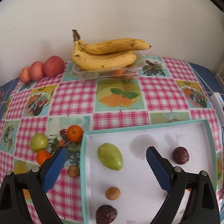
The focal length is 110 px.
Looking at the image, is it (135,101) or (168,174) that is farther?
(135,101)

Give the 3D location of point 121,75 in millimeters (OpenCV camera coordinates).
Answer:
(22, -90, 251)

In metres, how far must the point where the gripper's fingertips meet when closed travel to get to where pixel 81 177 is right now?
0.084

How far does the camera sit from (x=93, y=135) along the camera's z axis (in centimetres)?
20.5

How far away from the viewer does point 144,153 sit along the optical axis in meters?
0.191

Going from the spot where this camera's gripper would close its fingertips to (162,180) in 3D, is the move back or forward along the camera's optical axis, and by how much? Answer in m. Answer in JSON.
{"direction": "back", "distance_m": 0.060}

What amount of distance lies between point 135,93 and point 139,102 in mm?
29

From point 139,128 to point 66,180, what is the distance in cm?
18.5

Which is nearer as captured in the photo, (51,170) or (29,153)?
(51,170)

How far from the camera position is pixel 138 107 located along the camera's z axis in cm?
23.8

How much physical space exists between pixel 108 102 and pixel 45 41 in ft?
1.162

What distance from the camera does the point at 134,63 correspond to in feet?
0.855

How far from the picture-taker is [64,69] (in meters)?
0.349

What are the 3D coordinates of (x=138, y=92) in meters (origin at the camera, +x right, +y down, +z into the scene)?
(0.067, -0.051, 0.262)

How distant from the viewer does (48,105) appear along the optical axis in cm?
26.2

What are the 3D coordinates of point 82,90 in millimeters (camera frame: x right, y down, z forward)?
(-80, -60, 280)

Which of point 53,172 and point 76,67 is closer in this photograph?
point 53,172

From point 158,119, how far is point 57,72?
34.9cm

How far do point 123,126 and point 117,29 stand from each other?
320 millimetres

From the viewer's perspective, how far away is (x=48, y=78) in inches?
13.20

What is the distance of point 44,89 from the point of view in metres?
0.297

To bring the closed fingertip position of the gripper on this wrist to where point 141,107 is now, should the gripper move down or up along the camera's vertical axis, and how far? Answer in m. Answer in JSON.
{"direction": "up", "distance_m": 0.056}

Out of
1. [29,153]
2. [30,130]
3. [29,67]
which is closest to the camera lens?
[29,153]

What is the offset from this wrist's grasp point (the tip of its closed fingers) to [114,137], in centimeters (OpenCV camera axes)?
(1.1, 0.8, 8.3)

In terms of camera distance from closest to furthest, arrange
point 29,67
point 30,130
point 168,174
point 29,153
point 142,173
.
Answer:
point 168,174 < point 142,173 < point 29,153 < point 30,130 < point 29,67

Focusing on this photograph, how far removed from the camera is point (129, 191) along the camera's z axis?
0.155 m

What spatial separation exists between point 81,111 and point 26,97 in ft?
0.816
